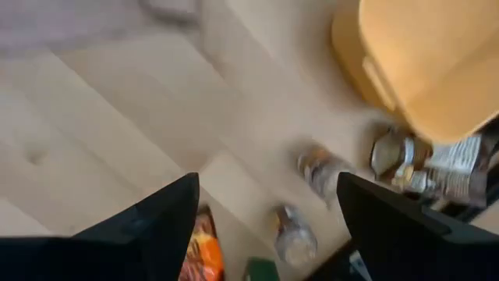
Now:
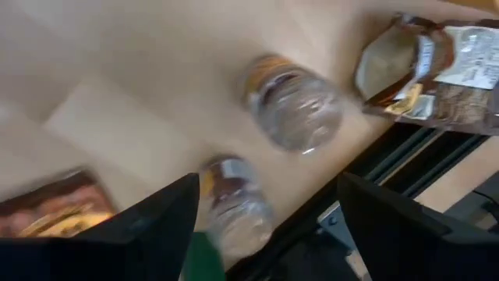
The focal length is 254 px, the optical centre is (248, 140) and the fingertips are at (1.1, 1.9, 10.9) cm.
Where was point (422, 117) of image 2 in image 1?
[419, 188]
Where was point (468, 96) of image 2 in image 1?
[454, 176]
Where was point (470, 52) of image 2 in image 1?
[446, 148]
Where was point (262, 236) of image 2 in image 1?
[310, 253]
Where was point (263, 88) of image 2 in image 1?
[312, 166]
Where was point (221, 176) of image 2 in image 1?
[284, 215]
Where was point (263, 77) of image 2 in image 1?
[312, 159]
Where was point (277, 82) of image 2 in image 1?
[320, 163]
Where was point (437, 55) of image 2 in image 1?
[419, 149]
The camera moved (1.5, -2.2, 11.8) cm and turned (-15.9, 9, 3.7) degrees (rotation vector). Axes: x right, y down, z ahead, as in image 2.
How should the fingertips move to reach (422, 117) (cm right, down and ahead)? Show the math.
In image 1: (419, 188)
Lens distortion: small
With the camera's turn undone = (419, 188) rotated by (15.9, -9, -3.7) degrees = (365, 107)
Parallax in x = 365 − 422 = -57 px
Pixels from centre = 365 − 248 = 117 px
Depth = (focal length × move right − pixels from centre × move ahead) / parallax = (254 × 1.5 − 117 × 11.8) / (-57) = (381 − 1380.6) / (-57) = -999.6 / (-57) = 17.5 cm
Right of the camera = (x − centre x) × depth / focal length = (422 − 248) × 17.5 / 254 = 12.0 cm
Down from the camera = (y − centre y) × depth / focal length = (117 − 140) × 17.5 / 254 = -1.6 cm
Offset = (right, down, depth) − fingertips = (12.0, -1.6, 17.5) − (1.1, 1.9, 10.9) = (10.9, -3.5, 6.6) cm
Would the fingertips close on that exact spot? no
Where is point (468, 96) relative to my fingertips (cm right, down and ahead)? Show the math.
In image 1: (454, 176)
Lens distortion: small
With the camera's turn undone = (454, 176) rotated by (15.9, -9, -3.7) degrees = (395, 94)
Parallax in x = 395 − 468 = -73 px
Pixels from centre = 395 − 248 = 147 px
Depth = (focal length × move right − pixels from centre × move ahead) / parallax = (254 × 1.5 − 147 × 11.8) / (-73) = (381 − 1734.6) / (-73) = -1353.6 / (-73) = 18.5 cm
Right of the camera ≈ 16.3 cm
Down from the camera ≈ -3.3 cm
Offset = (right, down, depth) − fingertips = (16.3, -3.3, 18.5) − (1.1, 1.9, 10.9) = (15.2, -5.2, 7.6) cm
Would the fingertips close on that exact spot? no
